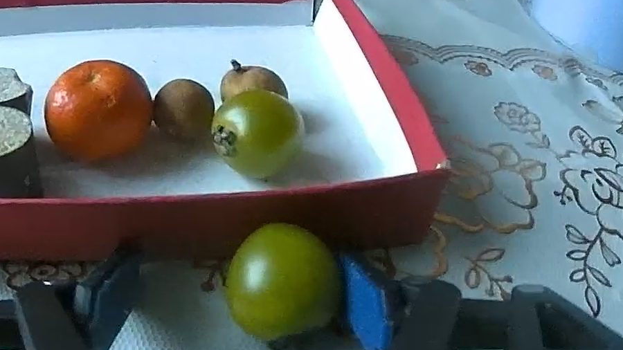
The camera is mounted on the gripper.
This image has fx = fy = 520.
[request] The green tomato at (256, 128) width? No need to be exact.
[reply] About 33 mm, judging by the image.
[request] Identify the one closer to the camera: the green tomato at (256, 128) or the tray.
[reply] Looks like the green tomato.
